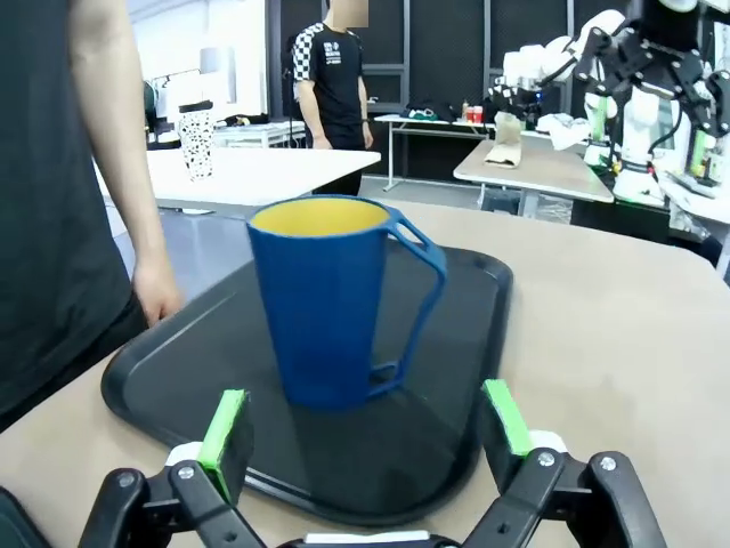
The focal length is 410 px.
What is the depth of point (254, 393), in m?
0.26
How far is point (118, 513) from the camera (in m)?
0.07
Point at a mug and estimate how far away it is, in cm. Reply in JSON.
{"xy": [330, 300], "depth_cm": 20.9}
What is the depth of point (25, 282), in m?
0.26
